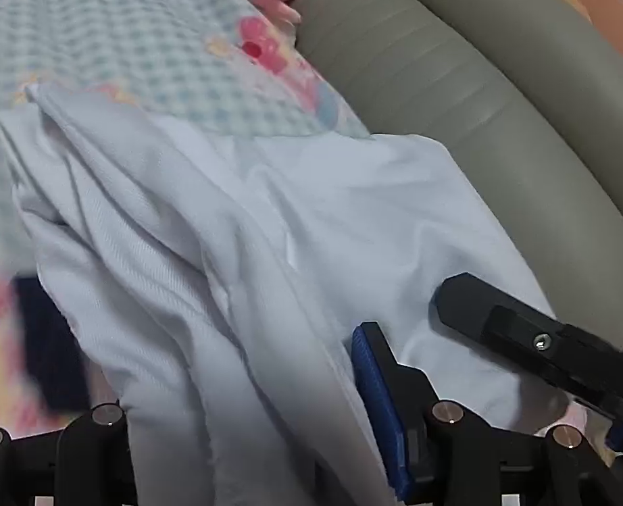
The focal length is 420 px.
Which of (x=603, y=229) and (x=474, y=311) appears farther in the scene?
(x=603, y=229)

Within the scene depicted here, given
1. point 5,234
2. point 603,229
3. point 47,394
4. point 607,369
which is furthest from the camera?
point 603,229

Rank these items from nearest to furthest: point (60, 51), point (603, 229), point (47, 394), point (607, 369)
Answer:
point (607, 369)
point (47, 394)
point (60, 51)
point (603, 229)

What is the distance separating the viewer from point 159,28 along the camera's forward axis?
1.533ft

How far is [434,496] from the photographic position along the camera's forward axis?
7.3 centimetres

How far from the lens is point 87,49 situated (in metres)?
0.393

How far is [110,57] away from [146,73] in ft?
0.170

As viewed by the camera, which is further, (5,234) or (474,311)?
(5,234)

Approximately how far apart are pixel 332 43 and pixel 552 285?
542 millimetres

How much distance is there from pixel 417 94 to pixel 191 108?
15.11 inches

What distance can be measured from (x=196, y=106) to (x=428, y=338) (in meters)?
0.384

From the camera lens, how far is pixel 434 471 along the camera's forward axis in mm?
74

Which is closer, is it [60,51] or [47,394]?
[47,394]

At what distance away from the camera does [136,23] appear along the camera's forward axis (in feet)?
1.486

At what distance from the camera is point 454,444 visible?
7.6 centimetres

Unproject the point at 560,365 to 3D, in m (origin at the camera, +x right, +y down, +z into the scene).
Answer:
(0.071, 0.033, 0.101)

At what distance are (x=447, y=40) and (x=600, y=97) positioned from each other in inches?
11.47

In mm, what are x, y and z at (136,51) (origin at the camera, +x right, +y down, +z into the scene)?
(-206, -241, 426)

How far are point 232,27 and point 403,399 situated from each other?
598 mm

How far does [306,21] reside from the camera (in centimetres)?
69.3

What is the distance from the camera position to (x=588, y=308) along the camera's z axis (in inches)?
20.32

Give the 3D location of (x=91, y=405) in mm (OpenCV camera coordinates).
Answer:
(-121, 88, 200)

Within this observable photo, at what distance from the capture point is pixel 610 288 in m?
0.512
